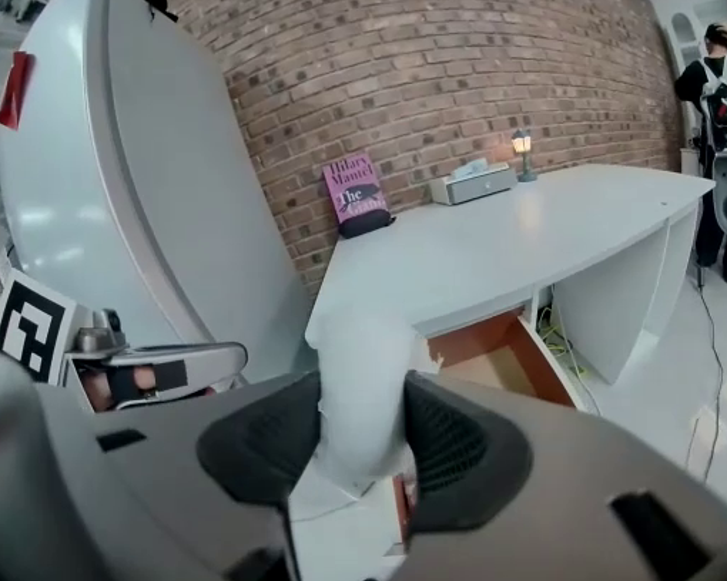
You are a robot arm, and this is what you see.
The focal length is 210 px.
<question>How far off is the surface at x=244, y=247 from whoever took this picture?</question>
<answer>Roughly 477 mm.</answer>
<question>Camera-to-surface at x=349, y=247 range?</question>
<answer>Roughly 567 mm.</answer>
<question>Estimate the camera's range to the surface at x=186, y=352.</question>
<answer>Roughly 130 mm.</answer>
<question>camera to the surface at x=412, y=402 distance pls</question>
<answer>Roughly 88 mm.</answer>
<question>Check whether the distance from the camera to the surface at x=375, y=96 is below 1100 mm.</question>
<answer>Yep.</answer>
<question>Taking depth into account, what's the distance between the surface at x=186, y=352 and the surface at x=328, y=439?</question>
<answer>Roughly 120 mm.</answer>
<question>I'd like to know which is nearer the camera: the surface at x=347, y=121 or the surface at x=328, y=439.</question>
<answer>The surface at x=328, y=439.</answer>
<question>Roughly how far is the surface at x=349, y=247 from the surface at x=375, y=96 in the actual scene?</question>
<answer>Roughly 553 mm.</answer>
